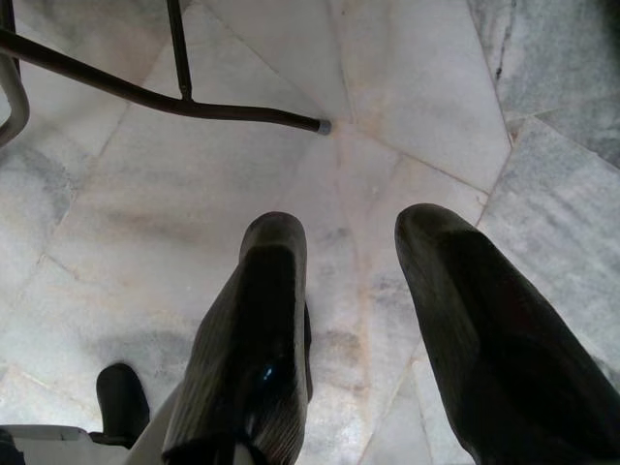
* **the surface at x=500, y=46 z distance from camera (inches):** 26
* **sensor-to-surface at x=164, y=128 distance (inches):** 26
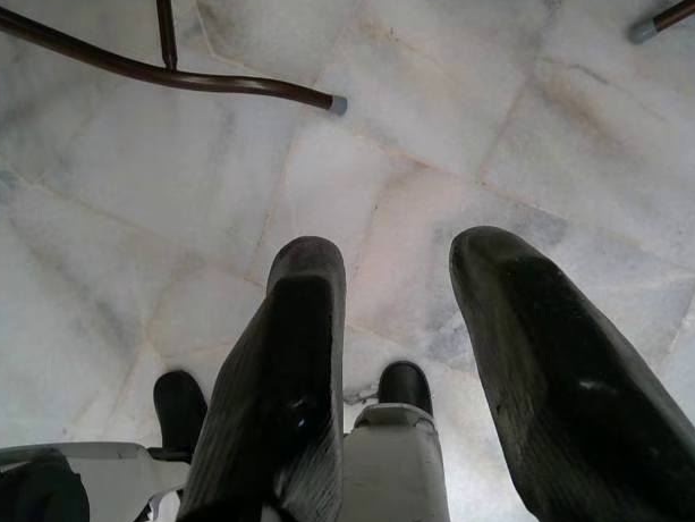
* **the surface at x=332, y=78 z distance from camera (inches):** 26
* **sensor-to-surface at x=474, y=195 distance (inches):** 25
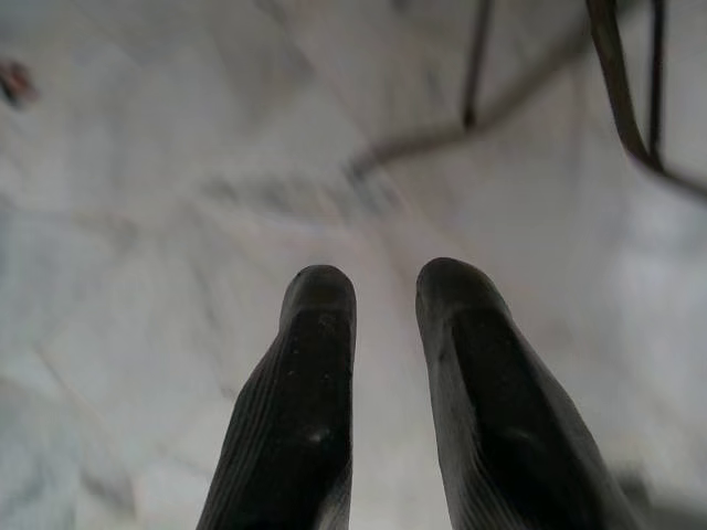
* **the surface at x=454, y=506 z distance from camera (inches):** 3
* **sensor-to-surface at x=80, y=491 distance (inches):** 30
